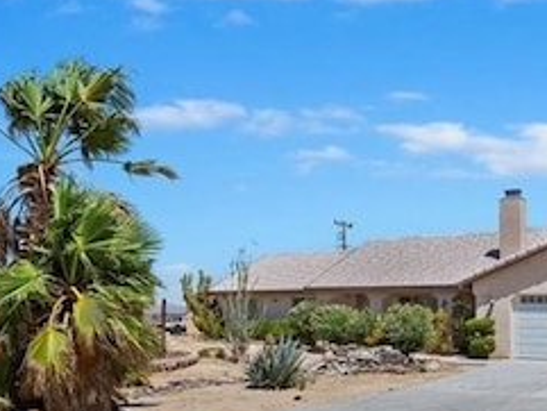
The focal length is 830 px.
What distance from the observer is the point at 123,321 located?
36.9ft

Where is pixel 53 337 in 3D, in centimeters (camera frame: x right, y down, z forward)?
(-291, 174, 1076)

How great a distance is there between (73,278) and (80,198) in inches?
46.2

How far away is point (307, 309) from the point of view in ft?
114

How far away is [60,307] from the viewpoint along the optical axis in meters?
11.2

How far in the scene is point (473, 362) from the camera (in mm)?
27873

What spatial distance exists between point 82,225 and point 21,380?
2289 millimetres

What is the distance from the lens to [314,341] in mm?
32788

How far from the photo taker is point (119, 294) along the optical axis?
11.4m

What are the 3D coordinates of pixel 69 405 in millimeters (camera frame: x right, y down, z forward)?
(-2782, 2715, 10965)

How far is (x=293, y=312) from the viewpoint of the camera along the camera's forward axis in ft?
116

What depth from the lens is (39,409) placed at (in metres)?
11.2

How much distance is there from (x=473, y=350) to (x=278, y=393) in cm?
1425

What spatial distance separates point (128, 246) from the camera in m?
11.8

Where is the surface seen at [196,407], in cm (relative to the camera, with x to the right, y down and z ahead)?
(-141, 368, 1473)

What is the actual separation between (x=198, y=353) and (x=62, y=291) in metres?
18.1

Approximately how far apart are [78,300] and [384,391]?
30.1 feet

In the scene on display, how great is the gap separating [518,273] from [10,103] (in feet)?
71.7
